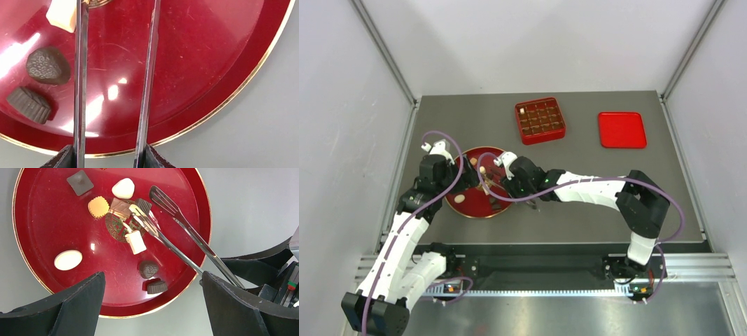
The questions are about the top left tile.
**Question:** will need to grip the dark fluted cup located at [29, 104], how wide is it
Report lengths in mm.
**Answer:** Just about 20 mm.

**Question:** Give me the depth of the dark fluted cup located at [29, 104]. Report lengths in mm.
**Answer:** Estimated at 190 mm.

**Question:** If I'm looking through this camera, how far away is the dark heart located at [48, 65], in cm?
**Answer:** The camera is 19.1 cm from the dark heart located at [48, 65].

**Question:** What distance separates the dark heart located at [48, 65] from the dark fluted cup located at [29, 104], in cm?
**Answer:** Best guess: 3.3 cm.

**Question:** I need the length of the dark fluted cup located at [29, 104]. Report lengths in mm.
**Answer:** It comes to about 34 mm.

